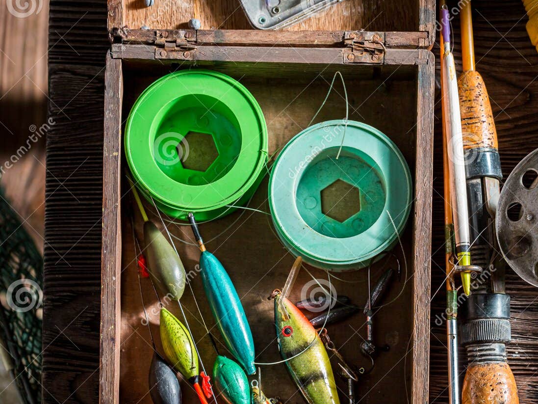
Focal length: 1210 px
From where the picture was taken, the small fish-shaped lure at pixel 310,368 is about 660 millimeters away.
For the teal blue float at pixel 228,311, the width is 16 millimeters.
The estimated width of the green plastic spool at pixel 197,144 is 79 millimeters.
The mint green plastic spool at pixel 340,195 measures 79 millimeters across.
